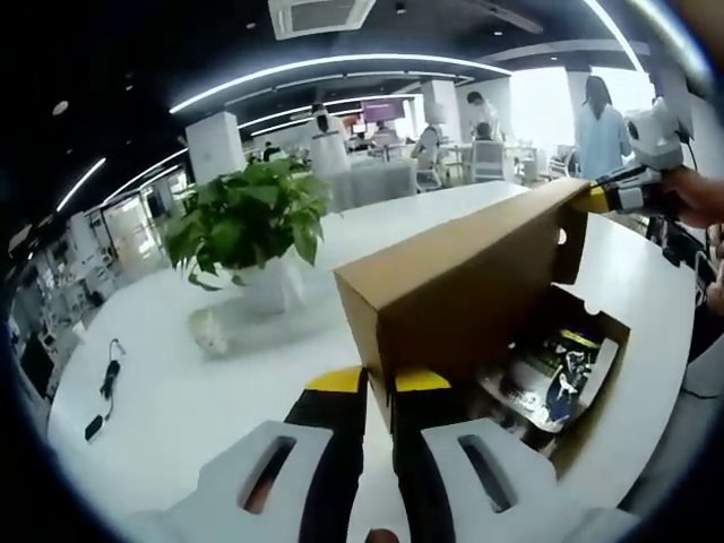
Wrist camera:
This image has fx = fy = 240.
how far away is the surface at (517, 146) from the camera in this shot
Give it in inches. 142.7in
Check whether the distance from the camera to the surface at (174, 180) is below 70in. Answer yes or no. no
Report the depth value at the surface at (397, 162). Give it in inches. 42.8in
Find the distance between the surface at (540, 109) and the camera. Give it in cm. 330.3cm
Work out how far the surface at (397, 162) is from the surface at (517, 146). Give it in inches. 161.3in
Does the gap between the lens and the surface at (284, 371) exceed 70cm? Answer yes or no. no
